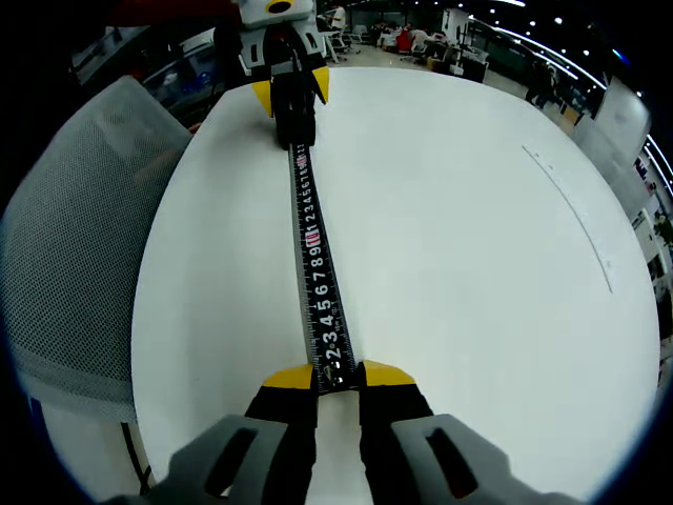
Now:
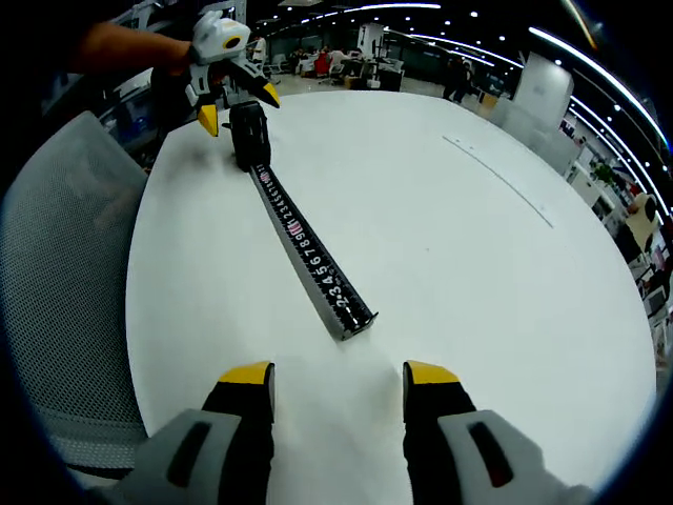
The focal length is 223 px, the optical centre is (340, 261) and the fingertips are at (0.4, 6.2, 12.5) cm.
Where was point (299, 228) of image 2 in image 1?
[316, 240]
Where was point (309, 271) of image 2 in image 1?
[308, 295]
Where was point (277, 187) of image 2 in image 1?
[309, 178]
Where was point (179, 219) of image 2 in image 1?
[211, 189]
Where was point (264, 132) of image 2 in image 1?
[308, 108]
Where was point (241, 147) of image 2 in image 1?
[281, 123]
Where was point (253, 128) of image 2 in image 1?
[294, 104]
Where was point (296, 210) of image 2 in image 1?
[319, 215]
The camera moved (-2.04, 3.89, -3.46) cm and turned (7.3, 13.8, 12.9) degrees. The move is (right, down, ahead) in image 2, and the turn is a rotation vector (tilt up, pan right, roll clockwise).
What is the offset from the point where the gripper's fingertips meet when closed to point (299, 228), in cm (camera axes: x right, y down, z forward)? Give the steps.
In image 1: (316, 240)
Lens distortion: small
Corrected for the turn = (316, 240) rotated by (-7.3, -13.8, -12.9) degrees = (258, 280)
Disparity in y = 280 − 228 = 52 px
Pixels from centre = 280 − 261 = 19 px
Depth = (focal length × move down − pixels from centre × move ahead) / disparity = (223 × 3.89 − 19 × (-3.46)) / 52 = (867.47 − (-65.74)) / 52 = 933.21 / 52 = 17.9 cm
Right of the camera = (x − centre x) × depth / focal length = (299 − 340) × 17.9 / 223 = -3.3 cm
Down from the camera = (y − centre y) × depth / focal length = (228 − 261) × 17.9 / 223 = -2.6 cm
From the fingertips = (right, down, depth) − fingertips = (-3.3, -2.6, 17.9) − (0.4, 6.2, 12.5) = (-3.7, -8.8, 5.4) cm
If I closed now, would that point be between the fingertips? no
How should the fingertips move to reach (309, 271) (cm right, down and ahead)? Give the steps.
In image 1: (308, 295)
Lens distortion: small
Corrected for the turn = (308, 295) rotated by (-7.3, -13.8, -12.9) degrees = (261, 341)
Disparity in y = 341 − 271 = 70 px
Pixels from centre = 341 − 261 = 80 px
Depth = (focal length × move down − pixels from centre × move ahead) / disparity = (223 × 3.89 − 80 × (-3.46)) / 70 = (867.47 − (-276.8)) / 70 = 1144.27 / 70 = 16.3 cm
Right of the camera = (x − centre x) × depth / focal length = (309 − 340) × 16.3 / 223 = -2.3 cm
Down from the camera = (y − centre y) × depth / focal length = (271 − 261) × 16.3 / 223 = 0.7 cm
From the fingertips = (right, down, depth) − fingertips = (-2.3, 0.7, 16.3) − (0.4, 6.2, 12.5) = (-2.7, -5.5, 3.8) cm
If I closed now, would that point be between the fingertips? no
